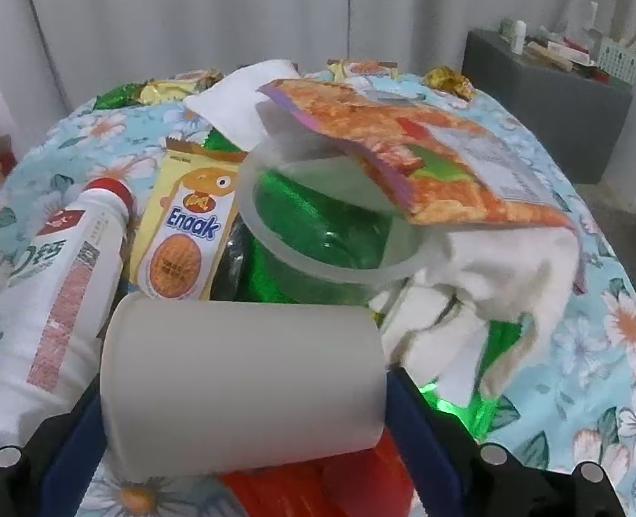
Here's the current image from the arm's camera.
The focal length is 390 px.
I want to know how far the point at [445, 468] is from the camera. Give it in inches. 2.8 inches
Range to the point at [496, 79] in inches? 38.2 inches
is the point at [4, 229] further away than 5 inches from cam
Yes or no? Yes
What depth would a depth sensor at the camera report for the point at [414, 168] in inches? 4.9 inches
